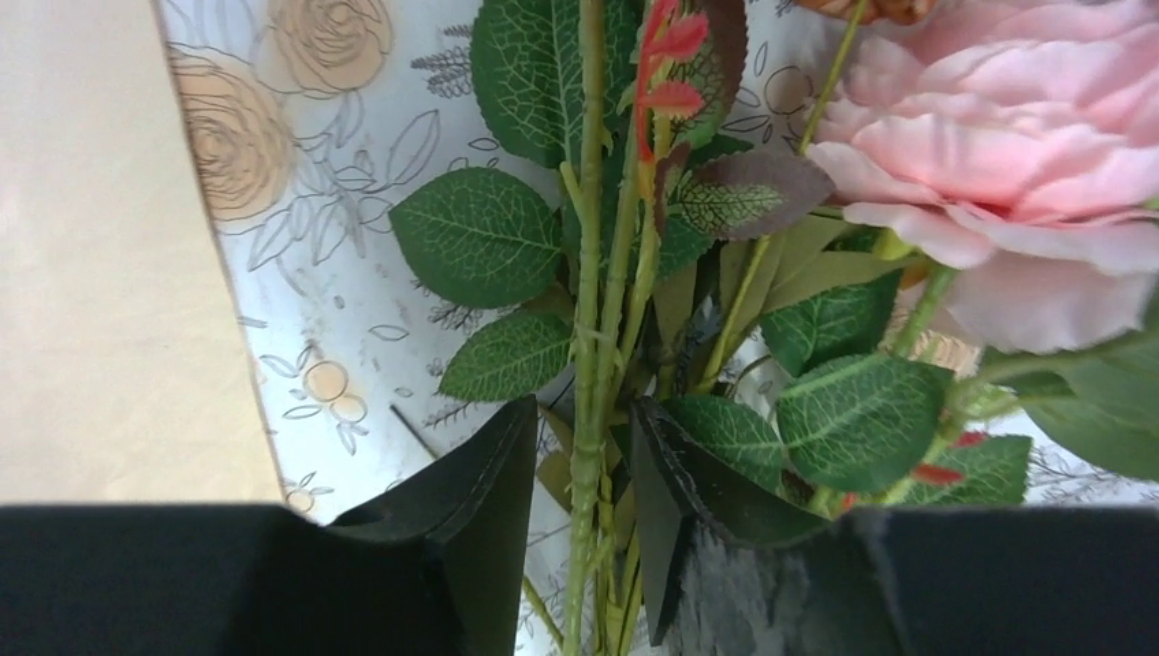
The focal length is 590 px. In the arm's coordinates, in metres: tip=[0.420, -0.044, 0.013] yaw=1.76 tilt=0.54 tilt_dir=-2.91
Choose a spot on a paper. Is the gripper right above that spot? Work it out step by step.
Paper: pixel (130, 416)
Where the gripper would land: (581, 407)
Error right in the picture ≈ -0.129 m
Error up in the picture ≈ -0.009 m
Picture right, in the arm's axes = (cos(yaw), sin(yaw)) = (cos(1.76), sin(1.76)) = (-0.188, 0.982)
Picture up, in the arm's axes = (-sin(yaw), cos(yaw)) = (-0.982, -0.188)
Move = error right × picture right + error up × picture up = -0.129 × (-0.188, 0.982) + (-0.009) × (-0.982, -0.188) = (0.033, -0.125) m
New position = tip + move = (0.420, -0.044) + (0.033, -0.125) = (0.453, -0.169) m
Distance to move = √(0.033² + (-0.125)²) = 0.129 m
Lined up (within 0.02 m)? 0.129 ≥ 0.02, so no
